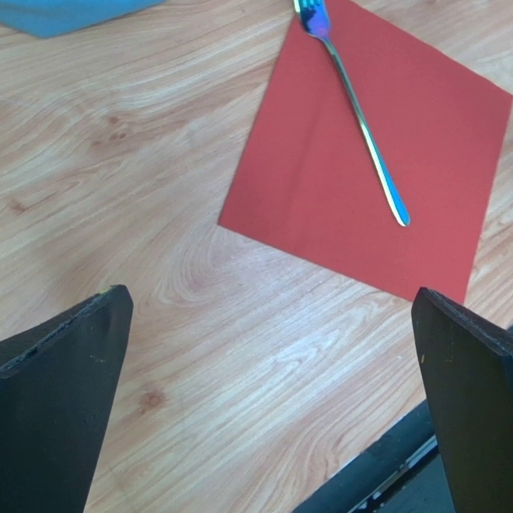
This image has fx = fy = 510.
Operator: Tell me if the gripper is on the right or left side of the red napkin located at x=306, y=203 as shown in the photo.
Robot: left
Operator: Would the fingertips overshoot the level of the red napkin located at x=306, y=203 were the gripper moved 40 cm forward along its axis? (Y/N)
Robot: Y
